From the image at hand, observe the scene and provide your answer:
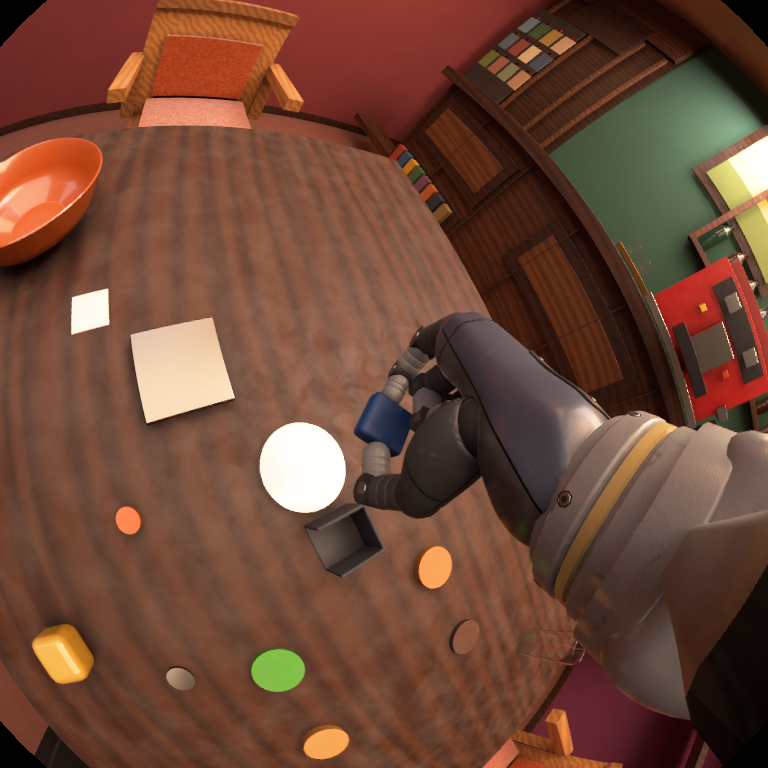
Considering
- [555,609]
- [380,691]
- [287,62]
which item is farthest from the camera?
[287,62]

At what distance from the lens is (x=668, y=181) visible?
103.9 centimetres

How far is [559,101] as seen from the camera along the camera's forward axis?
1.304 m

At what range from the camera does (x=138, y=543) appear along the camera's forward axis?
0.197 meters

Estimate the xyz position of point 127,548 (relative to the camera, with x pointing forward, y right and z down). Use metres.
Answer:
(0.189, -0.242, 0.155)

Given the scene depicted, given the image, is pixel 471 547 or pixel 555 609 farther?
pixel 555 609

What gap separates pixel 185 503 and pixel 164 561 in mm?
65

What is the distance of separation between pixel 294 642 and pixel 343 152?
0.920m

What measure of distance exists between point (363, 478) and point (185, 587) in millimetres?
239

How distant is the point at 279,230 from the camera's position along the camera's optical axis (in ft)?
1.362

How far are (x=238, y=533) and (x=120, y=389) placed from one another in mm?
191

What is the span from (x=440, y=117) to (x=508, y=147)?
0.547 m

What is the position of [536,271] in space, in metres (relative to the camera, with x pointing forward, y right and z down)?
(1.364, 0.776, -0.573)

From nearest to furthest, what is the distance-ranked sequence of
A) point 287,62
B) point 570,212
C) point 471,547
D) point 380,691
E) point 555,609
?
1. point 380,691
2. point 471,547
3. point 555,609
4. point 570,212
5. point 287,62

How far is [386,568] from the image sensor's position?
0.334 metres

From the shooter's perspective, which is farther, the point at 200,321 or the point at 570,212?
the point at 570,212

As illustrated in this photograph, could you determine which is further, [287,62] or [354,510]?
[287,62]

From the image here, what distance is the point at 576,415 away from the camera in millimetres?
70

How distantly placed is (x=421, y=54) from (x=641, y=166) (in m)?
1.979

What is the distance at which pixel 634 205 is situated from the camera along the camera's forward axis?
1.293 m

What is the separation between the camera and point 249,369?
0.326 m

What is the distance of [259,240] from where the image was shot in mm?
389

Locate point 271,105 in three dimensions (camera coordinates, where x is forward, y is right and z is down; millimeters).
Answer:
(1653, -914, -2262)
